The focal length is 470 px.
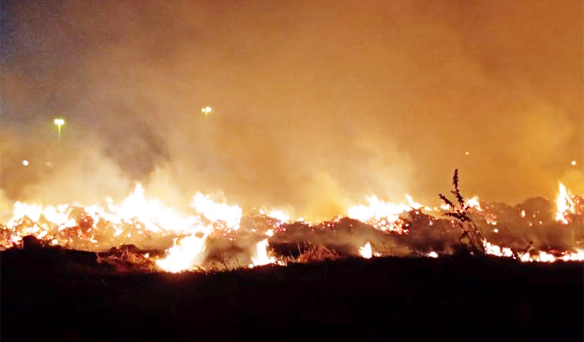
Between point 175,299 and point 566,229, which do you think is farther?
point 566,229

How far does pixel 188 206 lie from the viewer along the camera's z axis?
127 ft

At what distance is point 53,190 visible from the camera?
124 feet

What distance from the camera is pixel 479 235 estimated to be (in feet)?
24.8

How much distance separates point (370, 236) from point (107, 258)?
1965cm

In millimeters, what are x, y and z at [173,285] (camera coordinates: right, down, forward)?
(-1545, 1489, 6184)

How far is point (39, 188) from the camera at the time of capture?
37.2m

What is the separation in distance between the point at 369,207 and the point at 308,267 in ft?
115

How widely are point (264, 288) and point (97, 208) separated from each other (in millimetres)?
30712

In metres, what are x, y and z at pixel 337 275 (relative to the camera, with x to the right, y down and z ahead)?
(0.58, 1.34, 6.06)

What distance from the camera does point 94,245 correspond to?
26953 mm

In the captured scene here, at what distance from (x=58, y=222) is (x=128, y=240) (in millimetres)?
5844

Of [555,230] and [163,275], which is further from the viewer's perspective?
[555,230]

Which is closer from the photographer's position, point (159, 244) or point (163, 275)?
point (163, 275)

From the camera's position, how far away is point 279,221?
3538 centimetres

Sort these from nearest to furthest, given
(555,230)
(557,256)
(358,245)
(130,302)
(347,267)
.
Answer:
(130,302)
(347,267)
(557,256)
(358,245)
(555,230)

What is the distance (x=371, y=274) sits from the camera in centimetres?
602

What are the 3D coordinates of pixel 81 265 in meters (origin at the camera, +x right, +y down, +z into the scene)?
(-4.03, 1.81, 9.09)

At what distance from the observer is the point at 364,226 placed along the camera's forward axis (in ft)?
102

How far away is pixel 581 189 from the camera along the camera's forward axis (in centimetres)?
4053

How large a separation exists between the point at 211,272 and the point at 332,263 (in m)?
1.80

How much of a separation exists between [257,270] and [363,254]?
11.0 ft

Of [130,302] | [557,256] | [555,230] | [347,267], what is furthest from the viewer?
[555,230]
